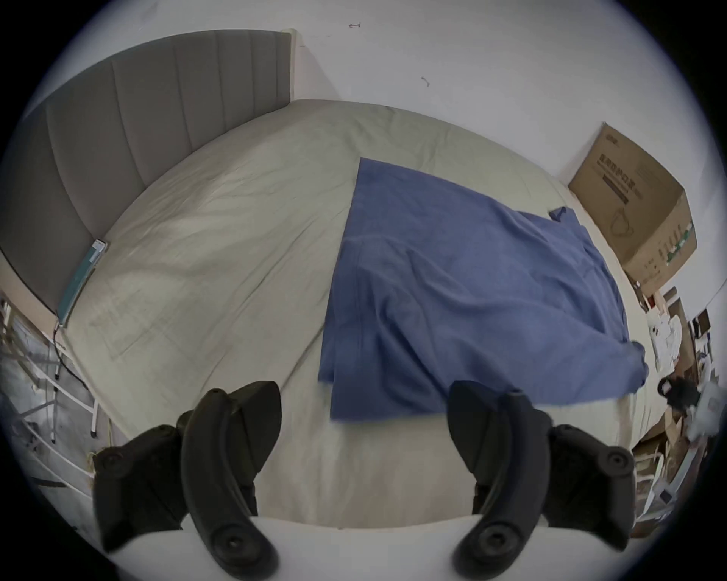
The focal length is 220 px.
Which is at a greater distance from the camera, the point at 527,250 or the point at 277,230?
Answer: My answer is the point at 527,250.
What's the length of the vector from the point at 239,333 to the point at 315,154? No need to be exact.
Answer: 13in
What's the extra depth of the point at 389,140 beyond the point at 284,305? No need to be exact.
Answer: 10in, approximately.
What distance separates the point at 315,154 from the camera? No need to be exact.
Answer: That's 13in.
